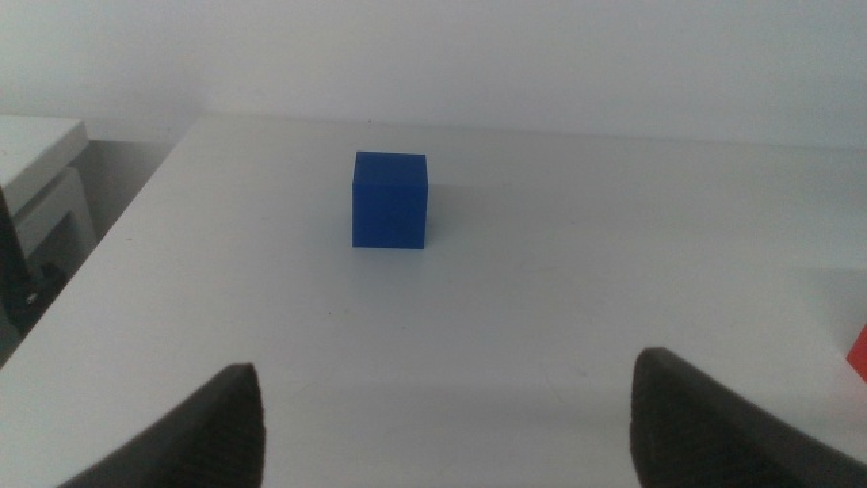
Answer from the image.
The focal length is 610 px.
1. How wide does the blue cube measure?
Around 0.049 meters across.
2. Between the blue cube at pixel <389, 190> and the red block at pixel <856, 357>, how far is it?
Roughly 0.297 meters in a straight line.
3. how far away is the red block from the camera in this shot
The camera is 0.357 meters from the red block.
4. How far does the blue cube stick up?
It's 0.053 meters tall.
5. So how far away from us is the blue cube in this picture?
Maybe 0.408 meters.
